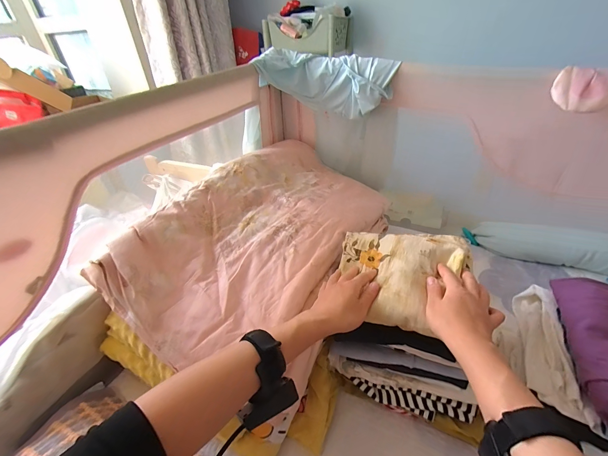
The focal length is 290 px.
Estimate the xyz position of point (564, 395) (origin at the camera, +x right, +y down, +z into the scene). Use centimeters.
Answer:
(38.5, 24.8, 42.4)

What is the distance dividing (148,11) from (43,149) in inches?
41.26

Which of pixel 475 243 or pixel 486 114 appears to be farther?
pixel 475 243

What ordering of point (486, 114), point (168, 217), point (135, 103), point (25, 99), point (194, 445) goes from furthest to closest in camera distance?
point (25, 99), point (486, 114), point (168, 217), point (135, 103), point (194, 445)

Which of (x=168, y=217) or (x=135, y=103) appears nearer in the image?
(x=135, y=103)

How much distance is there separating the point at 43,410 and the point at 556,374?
892 mm

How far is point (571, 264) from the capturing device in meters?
0.793

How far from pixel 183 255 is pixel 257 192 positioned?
0.841 feet

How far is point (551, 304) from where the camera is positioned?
527 millimetres

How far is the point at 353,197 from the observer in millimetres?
801

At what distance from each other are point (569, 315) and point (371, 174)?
0.654 metres

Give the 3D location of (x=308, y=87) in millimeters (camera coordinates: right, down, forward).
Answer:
(13, -417, 852)

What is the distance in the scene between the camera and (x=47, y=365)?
51.6 cm

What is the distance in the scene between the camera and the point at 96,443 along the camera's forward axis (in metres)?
0.220

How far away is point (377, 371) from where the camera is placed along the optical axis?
0.539m

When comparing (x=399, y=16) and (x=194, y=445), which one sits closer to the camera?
(x=194, y=445)

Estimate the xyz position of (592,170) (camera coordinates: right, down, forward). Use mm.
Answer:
(698, -140, 696)

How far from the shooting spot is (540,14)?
1.334 m

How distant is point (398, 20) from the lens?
1.433 m

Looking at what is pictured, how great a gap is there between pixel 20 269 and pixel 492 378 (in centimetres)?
66.6

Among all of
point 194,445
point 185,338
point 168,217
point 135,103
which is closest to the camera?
point 194,445

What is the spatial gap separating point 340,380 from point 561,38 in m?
1.816

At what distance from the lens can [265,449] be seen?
499 mm
